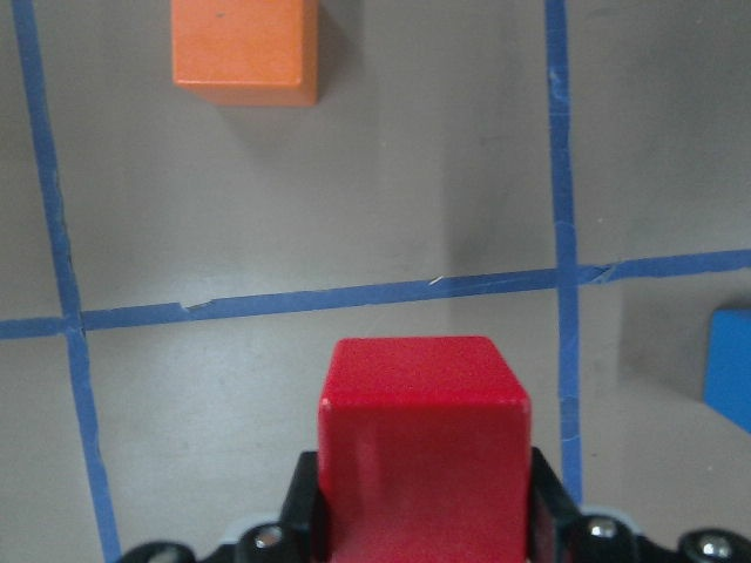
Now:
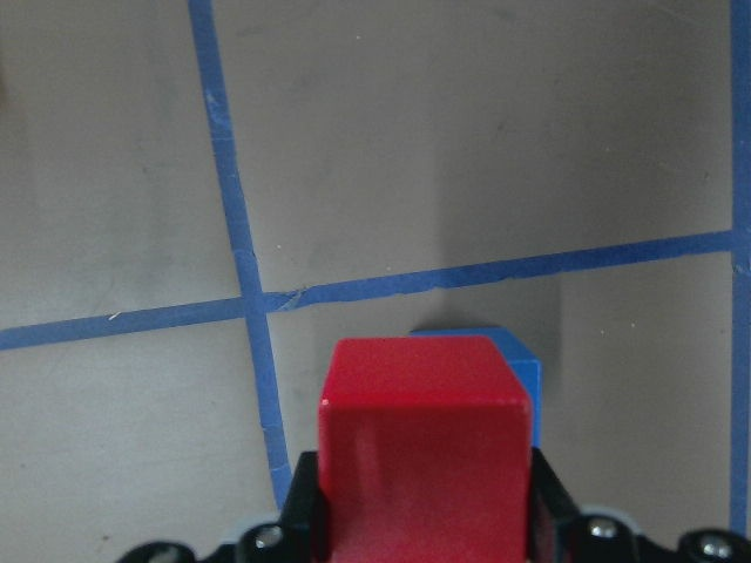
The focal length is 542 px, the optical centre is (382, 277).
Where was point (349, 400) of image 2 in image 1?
moved
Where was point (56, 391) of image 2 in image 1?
hidden
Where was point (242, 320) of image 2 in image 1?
[554, 291]
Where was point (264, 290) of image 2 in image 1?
[579, 262]
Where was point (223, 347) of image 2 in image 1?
[532, 316]
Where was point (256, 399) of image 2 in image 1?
[557, 369]
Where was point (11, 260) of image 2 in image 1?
[345, 223]
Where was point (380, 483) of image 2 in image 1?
moved
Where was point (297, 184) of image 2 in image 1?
[624, 160]
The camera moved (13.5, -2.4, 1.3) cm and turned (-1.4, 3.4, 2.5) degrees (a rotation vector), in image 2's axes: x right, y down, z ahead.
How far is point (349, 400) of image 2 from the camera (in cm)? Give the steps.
In image 1: it moved, so can't triangulate
Depth ≈ 12.6 cm
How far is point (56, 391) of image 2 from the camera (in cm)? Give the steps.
In image 1: hidden, so can't triangulate
Depth ≈ 26.0 cm
